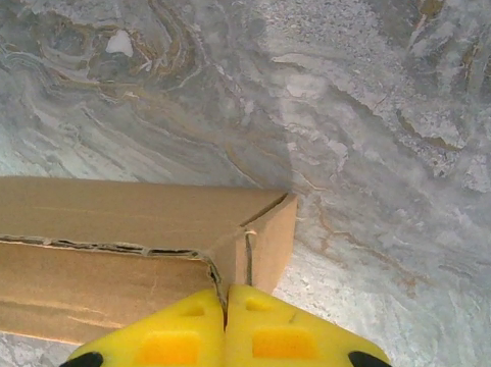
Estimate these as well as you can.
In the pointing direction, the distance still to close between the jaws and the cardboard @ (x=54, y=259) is 16 mm.
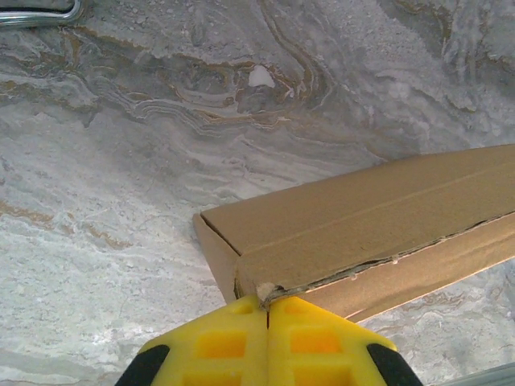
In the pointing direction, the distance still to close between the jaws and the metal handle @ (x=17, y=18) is 156 mm.
